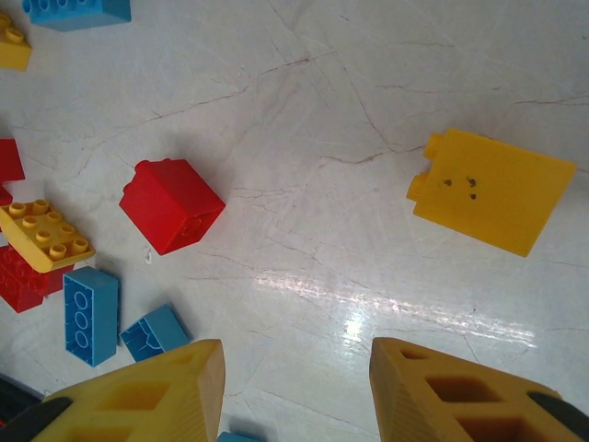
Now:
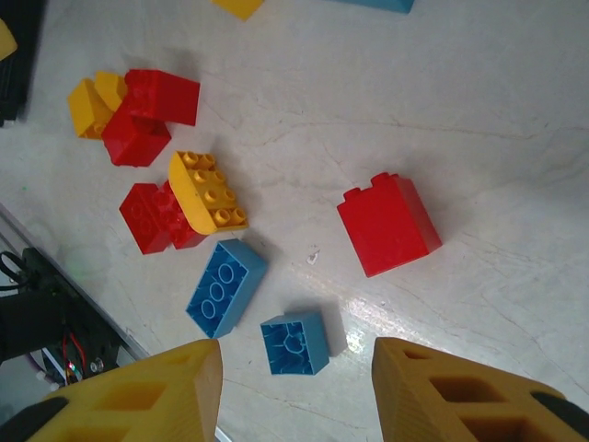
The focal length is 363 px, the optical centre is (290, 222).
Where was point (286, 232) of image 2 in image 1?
[122, 244]
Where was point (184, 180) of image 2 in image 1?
[14, 229]
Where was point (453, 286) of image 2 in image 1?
[246, 237]
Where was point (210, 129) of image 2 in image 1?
[37, 177]
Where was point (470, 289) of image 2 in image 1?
[258, 234]
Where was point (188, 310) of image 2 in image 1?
[67, 348]
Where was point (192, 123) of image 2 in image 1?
[23, 177]
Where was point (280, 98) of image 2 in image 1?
[75, 129]
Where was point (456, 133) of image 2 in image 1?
[199, 107]
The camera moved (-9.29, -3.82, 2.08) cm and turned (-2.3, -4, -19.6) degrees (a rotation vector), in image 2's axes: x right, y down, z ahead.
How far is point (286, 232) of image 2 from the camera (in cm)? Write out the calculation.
In image 1: (122, 244)
Lens distortion: small
With the camera's turn undone = (122, 244) rotated by (2.3, 4, 19.6) degrees = (156, 177)
Shift in x = 156 - 286 = -130 px
Pixels from centre = 156 - 290 = -134 px
Depth = (focal length × move right - pixels from centre × move ahead) / shift = (363 × (-9.29) - (-134) × 2.08) / (-130) = (-3372.27 - (-278.72)) / (-130) = -3093.55 / (-130) = 23.8 cm
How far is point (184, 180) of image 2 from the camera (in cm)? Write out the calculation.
In image 1: (14, 229)
Lens distortion: small
With the camera's turn undone = (14, 229) rotated by (2.3, 4, 19.6) degrees = (66, 130)
Shift in x = 66 - 184 = -118 px
Pixels from centre = 66 - 290 = -224 px
Depth = (focal length × move right - pixels from centre × move ahead) / shift = (363 × (-9.29) - (-224) × 2.08) / (-118) = (-3372.27 - (-465.92)) / (-118) = -2906.35 / (-118) = 24.6 cm
